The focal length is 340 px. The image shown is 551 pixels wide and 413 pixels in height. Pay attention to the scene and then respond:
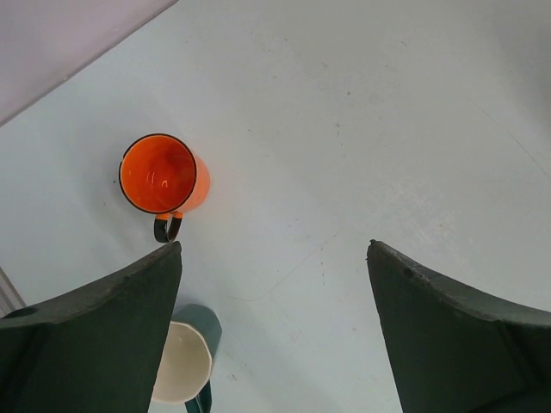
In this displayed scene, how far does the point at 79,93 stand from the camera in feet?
1.492

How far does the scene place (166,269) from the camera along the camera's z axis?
130mm

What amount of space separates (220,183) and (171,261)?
1.051 ft

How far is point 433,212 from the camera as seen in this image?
446 millimetres

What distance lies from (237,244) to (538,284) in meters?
0.403

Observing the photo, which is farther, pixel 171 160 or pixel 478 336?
pixel 171 160

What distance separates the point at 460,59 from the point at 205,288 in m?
0.463

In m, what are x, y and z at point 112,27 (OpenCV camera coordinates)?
(-0.224, -0.245, 0.449)

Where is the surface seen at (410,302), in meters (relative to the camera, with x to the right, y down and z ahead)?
(0.040, 0.028, 0.102)

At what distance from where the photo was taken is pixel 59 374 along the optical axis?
0.067m

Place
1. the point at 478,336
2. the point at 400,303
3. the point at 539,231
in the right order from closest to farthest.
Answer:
the point at 478,336
the point at 400,303
the point at 539,231

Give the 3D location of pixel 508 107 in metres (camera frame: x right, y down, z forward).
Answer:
(0.311, -0.138, 0.451)

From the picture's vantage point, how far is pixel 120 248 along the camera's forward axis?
0.446 metres

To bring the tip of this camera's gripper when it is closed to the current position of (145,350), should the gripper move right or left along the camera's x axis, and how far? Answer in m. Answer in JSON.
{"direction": "left", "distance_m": 0.042}

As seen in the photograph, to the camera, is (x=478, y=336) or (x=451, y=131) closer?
(x=478, y=336)

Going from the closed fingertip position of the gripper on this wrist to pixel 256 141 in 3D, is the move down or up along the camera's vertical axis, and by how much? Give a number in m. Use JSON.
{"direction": "up", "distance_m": 0.108}

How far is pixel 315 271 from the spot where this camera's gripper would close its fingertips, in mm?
306

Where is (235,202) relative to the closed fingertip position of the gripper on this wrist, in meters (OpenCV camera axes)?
(-0.055, -0.026, 0.299)

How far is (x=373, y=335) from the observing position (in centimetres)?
44.0

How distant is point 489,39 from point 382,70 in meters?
0.153

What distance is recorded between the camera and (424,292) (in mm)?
91

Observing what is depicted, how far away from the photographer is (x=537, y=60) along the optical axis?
1.486 ft

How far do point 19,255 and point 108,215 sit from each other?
13.1cm

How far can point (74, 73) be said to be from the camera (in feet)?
1.503

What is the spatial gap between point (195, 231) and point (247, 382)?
0.210 metres

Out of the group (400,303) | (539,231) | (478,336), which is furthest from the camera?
(539,231)

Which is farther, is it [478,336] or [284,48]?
[284,48]
